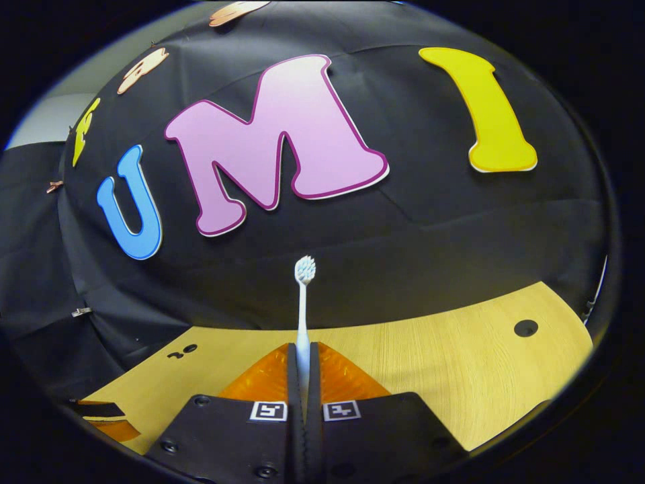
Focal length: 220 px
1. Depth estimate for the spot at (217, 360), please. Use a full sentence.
The spot at (217, 360) sits 42.9 centimetres from the camera.
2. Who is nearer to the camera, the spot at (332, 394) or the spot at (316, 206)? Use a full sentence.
Between the spot at (332, 394) and the spot at (316, 206), the one more in the foreground is the spot at (332, 394).
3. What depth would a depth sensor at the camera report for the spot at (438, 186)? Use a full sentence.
In this image, the depth of the spot at (438, 186) is roughly 29.7 centimetres.
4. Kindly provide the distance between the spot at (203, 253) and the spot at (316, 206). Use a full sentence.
The spot at (203, 253) and the spot at (316, 206) are 27.4 centimetres apart.
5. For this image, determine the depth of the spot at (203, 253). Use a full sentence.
The camera sees the spot at (203, 253) at a depth of 41.4 centimetres.
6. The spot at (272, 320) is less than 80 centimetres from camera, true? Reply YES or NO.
YES.
